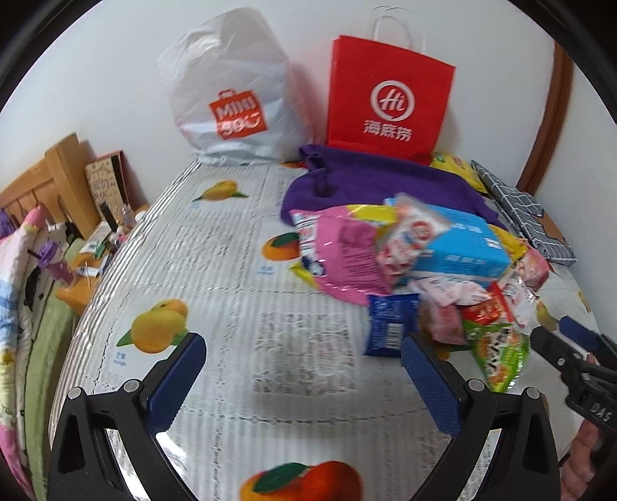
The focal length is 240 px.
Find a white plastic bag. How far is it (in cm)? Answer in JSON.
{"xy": [234, 96], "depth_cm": 30.5}
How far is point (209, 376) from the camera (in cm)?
15.7
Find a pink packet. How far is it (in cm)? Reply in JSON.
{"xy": [337, 244], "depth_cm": 19.1}
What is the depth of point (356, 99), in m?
0.35
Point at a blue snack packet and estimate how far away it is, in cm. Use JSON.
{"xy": [393, 313], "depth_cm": 18.5}
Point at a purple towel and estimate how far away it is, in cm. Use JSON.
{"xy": [339, 176], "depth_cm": 39.2}
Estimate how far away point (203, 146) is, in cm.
37.7
